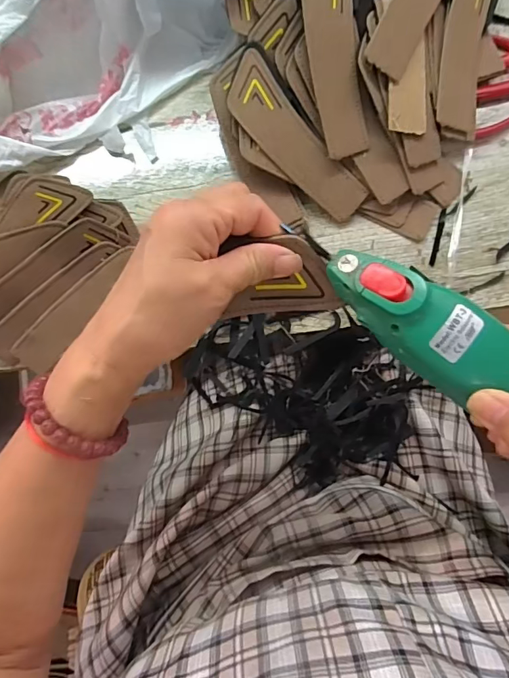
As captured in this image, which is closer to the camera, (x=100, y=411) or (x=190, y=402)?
(x=100, y=411)

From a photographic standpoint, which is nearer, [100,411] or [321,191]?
[100,411]

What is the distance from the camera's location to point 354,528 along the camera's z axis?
1.085ft

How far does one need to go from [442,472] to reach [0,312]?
40.4cm

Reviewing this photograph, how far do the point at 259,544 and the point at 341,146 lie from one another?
1.065ft

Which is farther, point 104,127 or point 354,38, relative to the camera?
point 104,127

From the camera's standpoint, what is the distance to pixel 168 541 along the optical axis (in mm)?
364

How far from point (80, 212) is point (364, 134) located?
0.815ft

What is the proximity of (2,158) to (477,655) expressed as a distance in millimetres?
494

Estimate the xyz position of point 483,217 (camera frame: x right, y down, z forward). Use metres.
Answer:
(0.201, -0.108, 0.416)

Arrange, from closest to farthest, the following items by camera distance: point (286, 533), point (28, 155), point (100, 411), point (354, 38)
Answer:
point (100, 411), point (286, 533), point (354, 38), point (28, 155)

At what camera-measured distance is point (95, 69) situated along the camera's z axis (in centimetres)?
46.0

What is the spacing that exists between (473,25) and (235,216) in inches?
13.58

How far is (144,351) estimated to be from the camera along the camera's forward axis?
216 millimetres

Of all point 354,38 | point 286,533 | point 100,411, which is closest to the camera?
point 100,411

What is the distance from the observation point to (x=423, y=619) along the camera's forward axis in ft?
0.745

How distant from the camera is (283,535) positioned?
33.4cm

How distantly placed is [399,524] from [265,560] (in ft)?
0.321

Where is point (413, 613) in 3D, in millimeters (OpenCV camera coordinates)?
(77, 133, 230)

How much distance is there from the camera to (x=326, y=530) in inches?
13.05

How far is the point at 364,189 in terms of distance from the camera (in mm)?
406

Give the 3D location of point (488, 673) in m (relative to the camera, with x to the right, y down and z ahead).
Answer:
(0.102, 0.147, 0.209)

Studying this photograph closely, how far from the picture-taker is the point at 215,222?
0.725 ft
